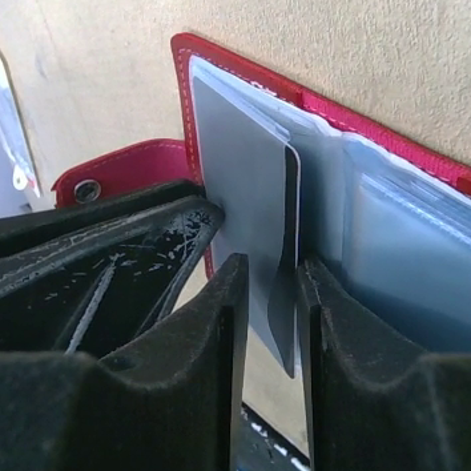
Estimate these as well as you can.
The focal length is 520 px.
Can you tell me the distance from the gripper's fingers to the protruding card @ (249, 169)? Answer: 2.8 centimeters
